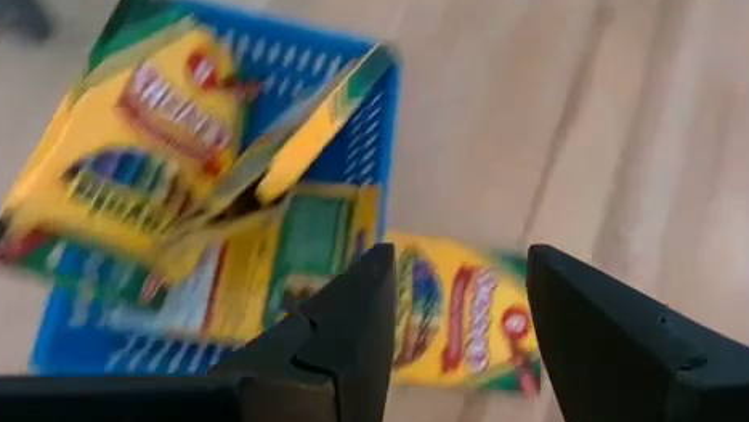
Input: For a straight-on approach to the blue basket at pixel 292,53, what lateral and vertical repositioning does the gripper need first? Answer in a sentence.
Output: Lining up the fingers on the blue basket at pixel 292,53 means moving them 67 mm left and 25 mm up.
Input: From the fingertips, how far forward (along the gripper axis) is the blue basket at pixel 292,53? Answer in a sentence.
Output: The approach depth from the fingertips to the blue basket at pixel 292,53 is about 143 mm.
